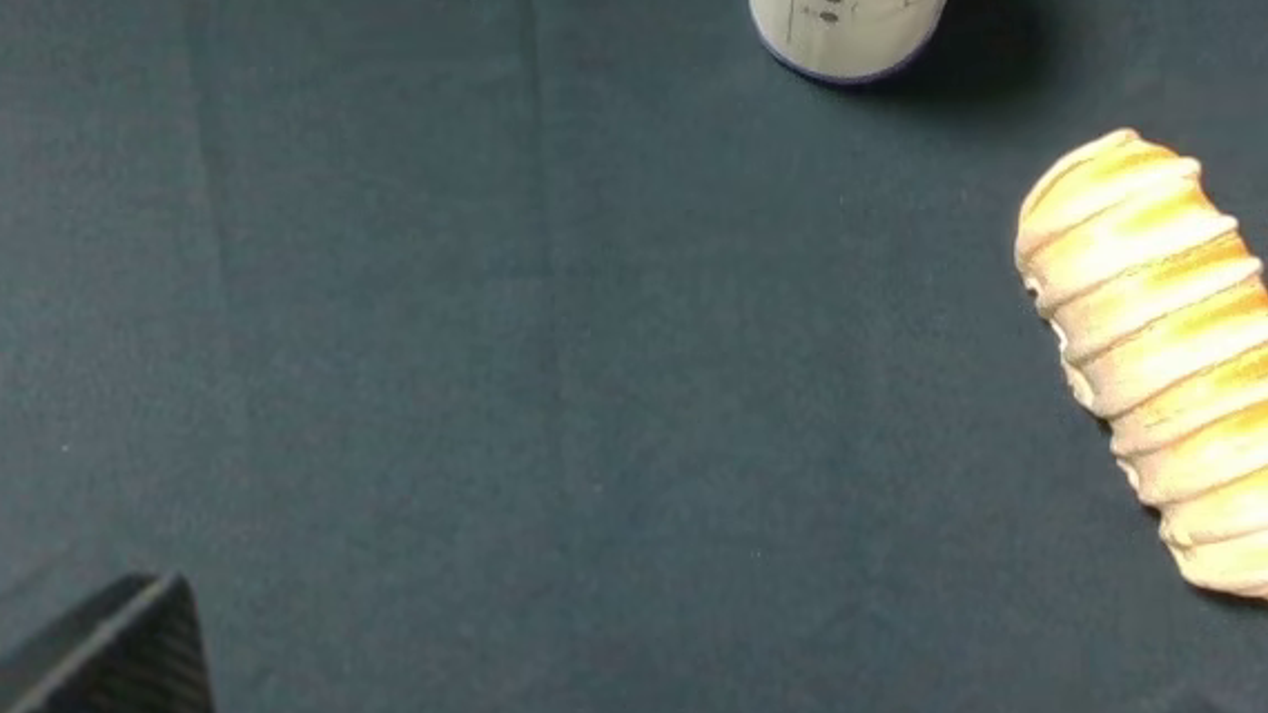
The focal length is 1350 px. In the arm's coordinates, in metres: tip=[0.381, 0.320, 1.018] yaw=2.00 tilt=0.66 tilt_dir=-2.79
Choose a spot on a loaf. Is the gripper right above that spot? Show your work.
Loaf: at (1193, 366)
Where the gripper would land: (662, 670)
Offset right in the image ≈ 0.149 m
Offset up in the image ≈ 0.083 m
Image right, in the arm's axes = (cos(yaw), sin(yaw)) = (cos(2.00), sin(2.00)) = (-0.416, 0.909)
Image up, in the arm's axes = (-sin(yaw), cos(yaw)) = (-0.909, -0.416)
Move = offset right · image right + offset up · image up = 0.149 · (-0.416, 0.909) + 0.083 · (-0.909, -0.416) = (-0.137, 0.101) m
Goal = tip + move = (0.381, 0.320) + (-0.137, 0.101) = (0.244, 0.421) m
Distance to move = √((-0.137)² + 0.101²) = 0.170 m
Lined up (within 0.02 m)? 0.170 ≥ 0.02, so no
